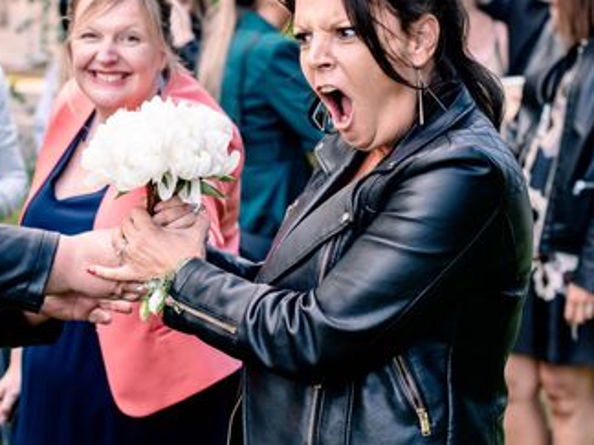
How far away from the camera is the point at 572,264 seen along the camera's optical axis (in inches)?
205

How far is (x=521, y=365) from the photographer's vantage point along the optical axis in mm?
5519

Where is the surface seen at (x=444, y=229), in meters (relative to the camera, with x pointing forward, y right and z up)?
(2.56, 0.25, -0.01)

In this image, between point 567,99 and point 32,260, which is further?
point 567,99

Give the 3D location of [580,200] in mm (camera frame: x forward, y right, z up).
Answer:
(5119, 946, 75)

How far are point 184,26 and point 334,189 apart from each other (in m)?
3.10

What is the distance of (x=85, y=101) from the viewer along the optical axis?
4044 mm

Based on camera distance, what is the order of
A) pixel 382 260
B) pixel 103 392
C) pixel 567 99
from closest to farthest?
1. pixel 382 260
2. pixel 103 392
3. pixel 567 99

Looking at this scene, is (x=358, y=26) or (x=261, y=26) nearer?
(x=358, y=26)

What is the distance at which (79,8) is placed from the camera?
3.93 meters

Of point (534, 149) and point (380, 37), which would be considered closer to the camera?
point (380, 37)

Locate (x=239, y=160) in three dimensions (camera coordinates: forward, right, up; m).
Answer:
(3.44, -0.13, 0.14)

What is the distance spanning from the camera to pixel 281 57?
5.44 metres

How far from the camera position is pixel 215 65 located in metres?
5.59

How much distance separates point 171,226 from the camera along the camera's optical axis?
297 centimetres

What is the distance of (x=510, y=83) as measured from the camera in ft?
18.8

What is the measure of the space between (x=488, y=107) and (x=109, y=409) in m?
1.42

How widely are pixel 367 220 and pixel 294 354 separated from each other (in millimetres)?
271

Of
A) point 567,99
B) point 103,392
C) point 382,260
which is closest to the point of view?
point 382,260

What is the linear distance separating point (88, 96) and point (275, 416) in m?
1.41

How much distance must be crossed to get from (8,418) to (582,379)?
2.05 meters

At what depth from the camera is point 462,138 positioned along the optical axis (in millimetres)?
2654

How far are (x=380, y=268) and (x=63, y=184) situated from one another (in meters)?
1.61
